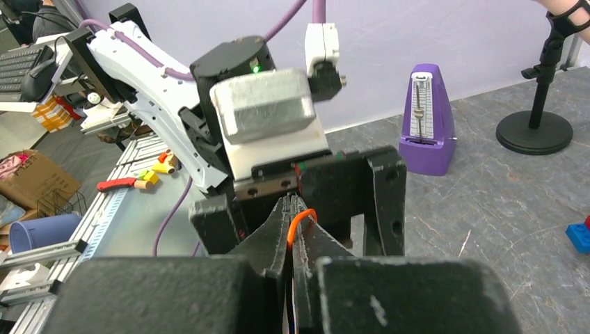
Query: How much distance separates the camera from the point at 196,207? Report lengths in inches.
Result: 6.2in
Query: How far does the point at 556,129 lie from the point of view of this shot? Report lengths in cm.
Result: 54.7cm
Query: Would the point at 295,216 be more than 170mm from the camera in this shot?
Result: nope
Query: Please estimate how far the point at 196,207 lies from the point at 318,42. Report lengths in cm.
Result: 10.2cm
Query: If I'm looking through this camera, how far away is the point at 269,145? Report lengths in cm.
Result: 17.4cm
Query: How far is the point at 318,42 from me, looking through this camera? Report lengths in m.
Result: 0.139m
